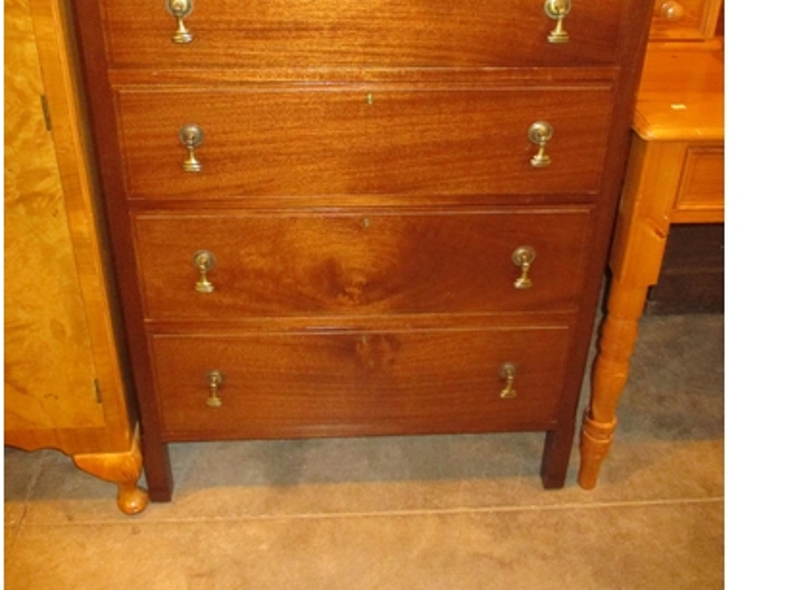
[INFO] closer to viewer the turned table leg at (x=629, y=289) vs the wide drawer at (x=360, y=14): the wide drawer
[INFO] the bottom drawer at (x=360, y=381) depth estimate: 1.82 meters
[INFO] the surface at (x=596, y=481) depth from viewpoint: 1.99 meters
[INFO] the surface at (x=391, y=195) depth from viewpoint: 1.67 meters
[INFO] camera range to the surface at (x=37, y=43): 1.53 meters
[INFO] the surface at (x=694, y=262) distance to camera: 2.36 meters
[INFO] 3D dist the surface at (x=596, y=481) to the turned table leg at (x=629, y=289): 0.44 meters
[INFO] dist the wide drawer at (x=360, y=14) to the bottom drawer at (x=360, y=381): 0.65 meters
